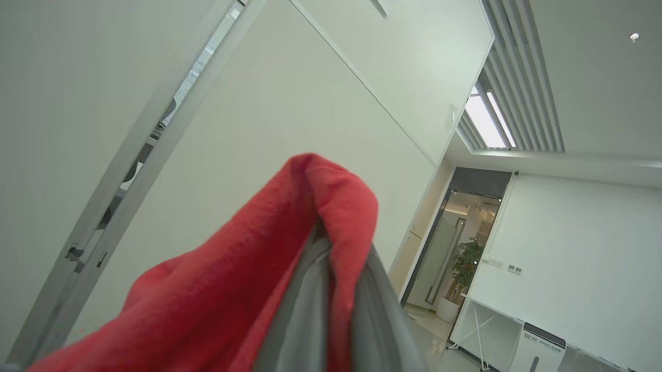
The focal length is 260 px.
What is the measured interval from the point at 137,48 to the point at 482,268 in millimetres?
3876

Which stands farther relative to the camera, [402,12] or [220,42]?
[402,12]

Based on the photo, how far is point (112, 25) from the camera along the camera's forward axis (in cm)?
46.9

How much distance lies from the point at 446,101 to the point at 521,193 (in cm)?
300.0

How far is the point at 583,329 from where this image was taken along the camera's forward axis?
2373 mm

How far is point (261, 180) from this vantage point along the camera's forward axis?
704 mm

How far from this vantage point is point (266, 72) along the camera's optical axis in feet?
2.177

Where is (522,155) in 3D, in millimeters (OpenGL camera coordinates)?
(2460, 381, -3194)

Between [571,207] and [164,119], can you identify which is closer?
[164,119]

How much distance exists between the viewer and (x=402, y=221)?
1.130 meters

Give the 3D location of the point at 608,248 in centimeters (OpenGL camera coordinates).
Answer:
(291.3, -66.4, -251.7)

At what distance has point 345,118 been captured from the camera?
84.6 centimetres

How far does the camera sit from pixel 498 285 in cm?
304.1

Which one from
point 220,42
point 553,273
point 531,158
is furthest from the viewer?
point 531,158

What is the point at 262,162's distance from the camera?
700 millimetres

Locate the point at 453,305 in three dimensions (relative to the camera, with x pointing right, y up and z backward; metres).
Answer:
(1.928, -1.889, -3.940)

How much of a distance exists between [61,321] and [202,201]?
0.374 meters

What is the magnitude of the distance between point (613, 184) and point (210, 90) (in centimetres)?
409.6

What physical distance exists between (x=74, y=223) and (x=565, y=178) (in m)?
4.329

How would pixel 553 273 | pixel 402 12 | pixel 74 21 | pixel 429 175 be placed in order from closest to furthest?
pixel 74 21, pixel 402 12, pixel 429 175, pixel 553 273

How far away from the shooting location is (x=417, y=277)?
394.4cm

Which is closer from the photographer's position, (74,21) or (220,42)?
(74,21)

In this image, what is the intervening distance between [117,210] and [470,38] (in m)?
1.572
